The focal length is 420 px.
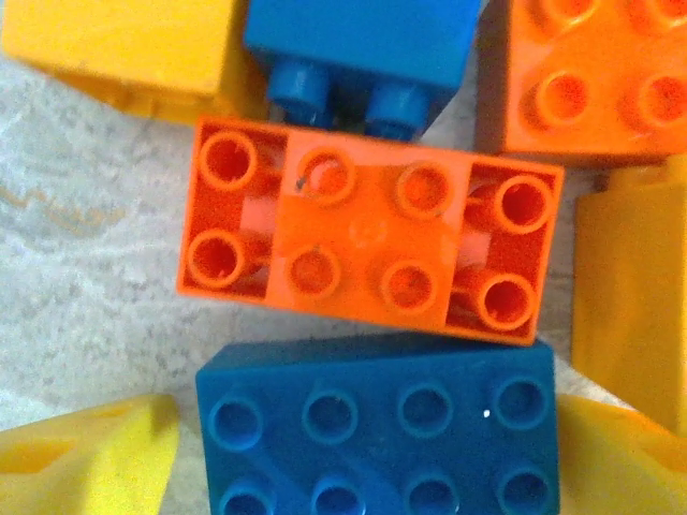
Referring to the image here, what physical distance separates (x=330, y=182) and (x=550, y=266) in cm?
5.3

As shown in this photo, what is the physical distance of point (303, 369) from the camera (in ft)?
0.240

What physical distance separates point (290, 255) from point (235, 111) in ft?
0.084

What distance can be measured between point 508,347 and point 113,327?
8.3 centimetres

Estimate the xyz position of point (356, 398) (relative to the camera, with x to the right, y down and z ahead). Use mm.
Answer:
(1, 24, 73)

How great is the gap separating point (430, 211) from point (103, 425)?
0.221 ft

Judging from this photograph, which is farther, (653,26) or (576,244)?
(576,244)

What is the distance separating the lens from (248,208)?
84 mm

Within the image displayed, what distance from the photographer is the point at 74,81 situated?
0.068 meters

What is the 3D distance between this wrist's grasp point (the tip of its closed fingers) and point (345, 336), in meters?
0.018

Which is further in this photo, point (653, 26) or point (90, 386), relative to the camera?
point (90, 386)

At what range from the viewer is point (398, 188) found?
0.221 ft

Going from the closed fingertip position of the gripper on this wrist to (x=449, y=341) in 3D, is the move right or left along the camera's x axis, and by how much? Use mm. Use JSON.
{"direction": "right", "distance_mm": 18}

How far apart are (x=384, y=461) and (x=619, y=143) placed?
6.8cm

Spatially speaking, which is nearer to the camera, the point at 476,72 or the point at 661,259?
the point at 661,259

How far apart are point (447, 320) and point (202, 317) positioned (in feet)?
0.174

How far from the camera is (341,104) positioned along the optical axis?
79 mm

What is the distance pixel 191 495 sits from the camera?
0.315 ft

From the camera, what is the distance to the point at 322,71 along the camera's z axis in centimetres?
6.2

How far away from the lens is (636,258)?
69mm

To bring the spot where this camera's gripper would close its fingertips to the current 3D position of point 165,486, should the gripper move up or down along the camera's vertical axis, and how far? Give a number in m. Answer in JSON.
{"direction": "down", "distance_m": 0.018}

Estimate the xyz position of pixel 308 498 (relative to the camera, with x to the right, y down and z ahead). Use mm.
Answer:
(-7, 43, 74)

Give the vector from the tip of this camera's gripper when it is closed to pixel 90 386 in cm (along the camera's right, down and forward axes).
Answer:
(-6.0, -0.6, 0.2)

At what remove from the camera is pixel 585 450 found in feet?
0.240

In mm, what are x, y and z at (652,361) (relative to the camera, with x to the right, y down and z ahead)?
(49, 17, 67)
